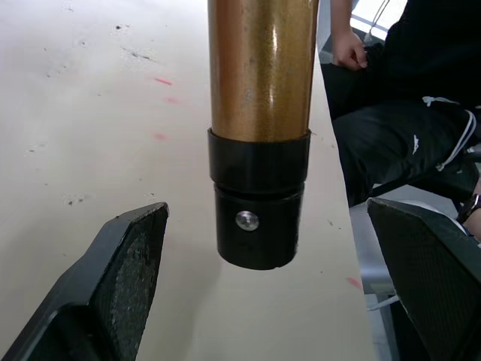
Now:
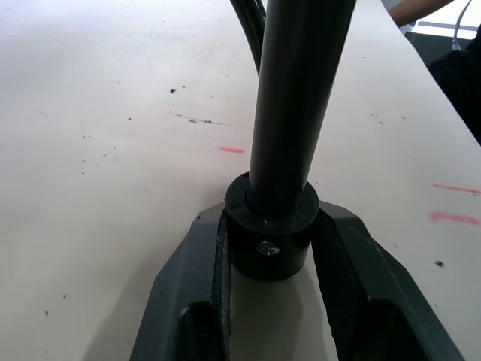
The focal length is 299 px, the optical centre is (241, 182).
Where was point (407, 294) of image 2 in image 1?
on the gripper
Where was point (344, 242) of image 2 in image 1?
on the gripper
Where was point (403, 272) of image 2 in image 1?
on the gripper
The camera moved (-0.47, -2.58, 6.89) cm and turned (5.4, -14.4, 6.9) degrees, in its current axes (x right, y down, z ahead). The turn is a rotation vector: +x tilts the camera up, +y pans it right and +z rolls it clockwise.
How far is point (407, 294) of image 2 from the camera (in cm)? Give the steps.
In image 1: it moves with the camera, so can't triangulate
Depth by eye ~ 6.0 cm
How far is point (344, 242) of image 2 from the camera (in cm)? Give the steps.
In image 1: it moves with the camera, so can't triangulate
Depth by eye ~ 6.9 cm
